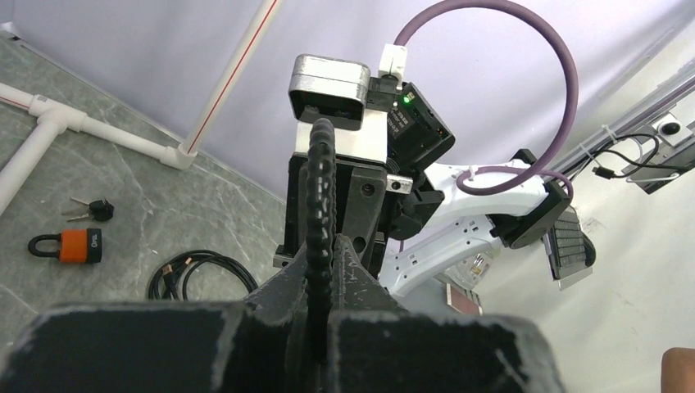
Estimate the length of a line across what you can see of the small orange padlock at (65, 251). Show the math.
True size: about 4.1 cm
Edges: (65, 231), (65, 263)
Size in the image = 263 - 231 = 32 px
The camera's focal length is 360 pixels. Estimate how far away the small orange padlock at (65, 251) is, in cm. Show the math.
Distance = focal length * true size / size in the image = 360 * 4.1 / 32 = 46.1 cm
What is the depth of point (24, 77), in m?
0.575
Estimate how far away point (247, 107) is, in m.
0.726
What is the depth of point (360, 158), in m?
0.216
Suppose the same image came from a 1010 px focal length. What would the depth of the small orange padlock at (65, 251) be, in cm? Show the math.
Distance = focal length * true size / size in the image = 1010 * 4.1 / 32 = 129.4 cm
